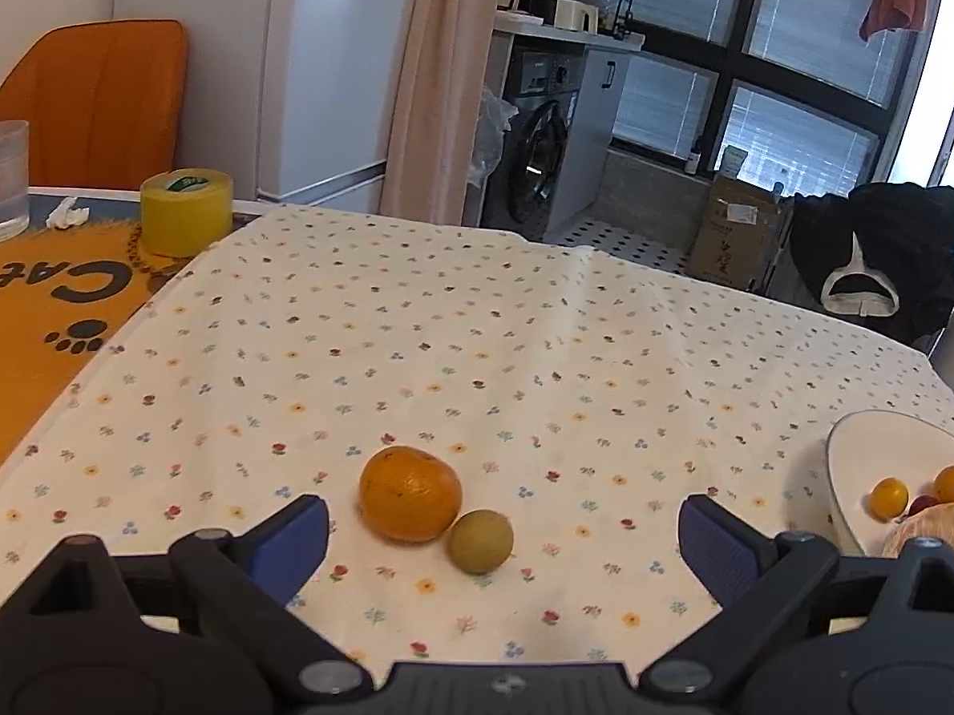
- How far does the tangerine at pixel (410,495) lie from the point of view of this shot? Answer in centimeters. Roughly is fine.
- 23 cm
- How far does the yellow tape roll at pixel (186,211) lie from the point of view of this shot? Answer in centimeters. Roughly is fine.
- 40 cm
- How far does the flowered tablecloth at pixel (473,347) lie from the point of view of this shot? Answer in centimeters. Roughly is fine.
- 39 cm
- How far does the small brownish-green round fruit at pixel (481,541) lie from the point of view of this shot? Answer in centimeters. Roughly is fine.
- 24 cm
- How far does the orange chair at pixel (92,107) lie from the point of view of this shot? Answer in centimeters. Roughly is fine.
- 81 cm
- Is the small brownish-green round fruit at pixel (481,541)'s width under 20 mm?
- nope
